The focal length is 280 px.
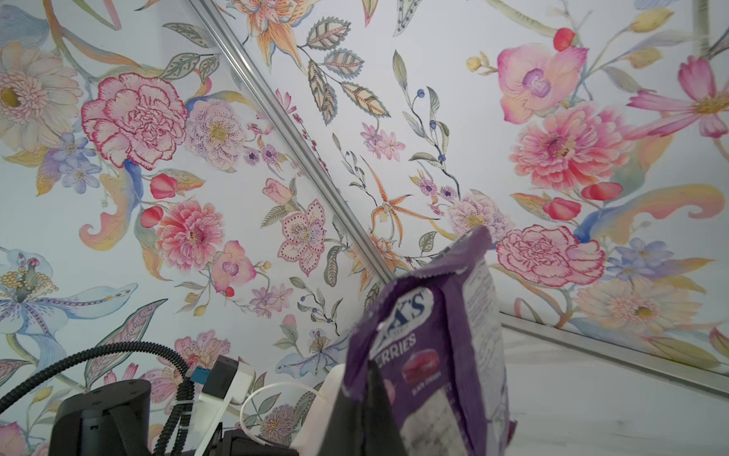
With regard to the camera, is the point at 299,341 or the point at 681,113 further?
the point at 299,341

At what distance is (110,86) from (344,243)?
567 mm

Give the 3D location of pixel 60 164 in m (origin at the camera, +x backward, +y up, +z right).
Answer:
(-0.431, 0.096, -0.491)

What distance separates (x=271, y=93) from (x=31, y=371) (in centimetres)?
61.1

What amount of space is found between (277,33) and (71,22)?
1.075 feet

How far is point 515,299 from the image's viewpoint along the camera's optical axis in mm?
574

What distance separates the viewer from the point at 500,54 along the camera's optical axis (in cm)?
31.0

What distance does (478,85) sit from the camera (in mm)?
346

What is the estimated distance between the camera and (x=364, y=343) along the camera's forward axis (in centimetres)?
8.3

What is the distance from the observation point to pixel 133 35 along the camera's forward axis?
478mm

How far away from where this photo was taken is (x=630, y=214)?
343 mm

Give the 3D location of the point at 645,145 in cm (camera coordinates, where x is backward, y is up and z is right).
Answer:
(-29.1, 8.1, 29.4)

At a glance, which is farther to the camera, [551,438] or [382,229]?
[382,229]

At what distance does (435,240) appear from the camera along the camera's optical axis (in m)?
0.618

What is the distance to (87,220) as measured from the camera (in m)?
0.455

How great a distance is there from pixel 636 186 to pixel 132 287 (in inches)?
30.31

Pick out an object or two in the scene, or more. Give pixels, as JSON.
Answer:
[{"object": "purple packet", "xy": [436, 369]}]

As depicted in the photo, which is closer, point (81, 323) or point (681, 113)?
point (681, 113)
